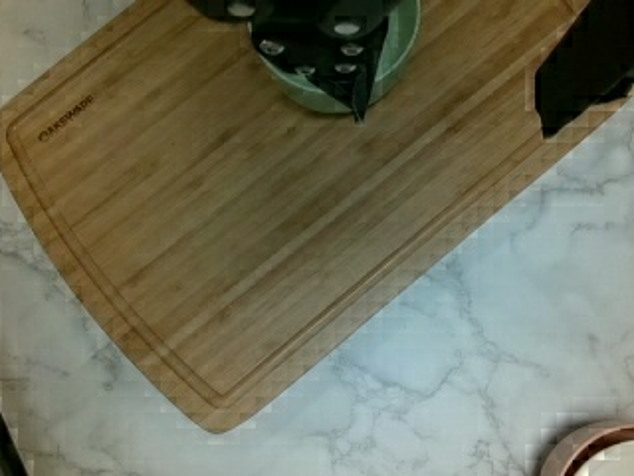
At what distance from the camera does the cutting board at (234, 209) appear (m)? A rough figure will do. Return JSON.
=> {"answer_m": 0.43}
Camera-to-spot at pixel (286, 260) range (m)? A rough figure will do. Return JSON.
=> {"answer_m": 0.43}
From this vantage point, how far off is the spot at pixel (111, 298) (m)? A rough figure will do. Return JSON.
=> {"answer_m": 0.43}
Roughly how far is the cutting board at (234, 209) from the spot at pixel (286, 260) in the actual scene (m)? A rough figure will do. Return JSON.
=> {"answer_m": 0.05}
